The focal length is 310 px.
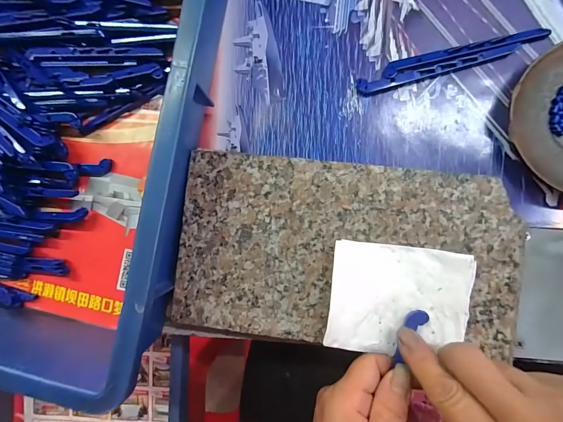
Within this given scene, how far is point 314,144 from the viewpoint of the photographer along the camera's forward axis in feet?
0.83

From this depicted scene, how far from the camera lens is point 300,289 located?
0.747 feet

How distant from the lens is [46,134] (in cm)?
25.1

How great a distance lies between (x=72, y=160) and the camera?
263 mm

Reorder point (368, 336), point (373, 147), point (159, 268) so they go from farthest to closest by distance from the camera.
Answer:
1. point (373, 147)
2. point (368, 336)
3. point (159, 268)

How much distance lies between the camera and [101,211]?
266 millimetres

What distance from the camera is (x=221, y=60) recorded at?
0.863ft

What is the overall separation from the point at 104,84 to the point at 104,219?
111mm

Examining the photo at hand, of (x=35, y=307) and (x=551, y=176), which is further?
(x=35, y=307)

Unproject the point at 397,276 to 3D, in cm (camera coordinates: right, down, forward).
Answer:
(8.1, 4.6, 21.6)

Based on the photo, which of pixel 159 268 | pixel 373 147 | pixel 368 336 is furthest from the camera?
pixel 373 147

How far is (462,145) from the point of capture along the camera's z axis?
9.46 inches

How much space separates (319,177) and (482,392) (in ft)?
0.52

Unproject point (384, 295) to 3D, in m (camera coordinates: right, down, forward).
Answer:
(0.072, 0.059, 0.217)

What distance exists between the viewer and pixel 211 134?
0.858 ft

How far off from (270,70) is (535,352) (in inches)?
11.50

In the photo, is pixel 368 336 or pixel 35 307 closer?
pixel 368 336

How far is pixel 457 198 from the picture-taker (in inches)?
8.56

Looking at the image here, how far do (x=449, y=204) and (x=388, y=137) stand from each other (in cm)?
7.0

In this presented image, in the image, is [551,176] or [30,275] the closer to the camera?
[551,176]

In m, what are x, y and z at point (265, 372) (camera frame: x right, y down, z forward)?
(-0.020, 0.196, 0.377)

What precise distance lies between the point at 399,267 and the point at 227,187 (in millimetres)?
137

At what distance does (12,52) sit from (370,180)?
314 mm
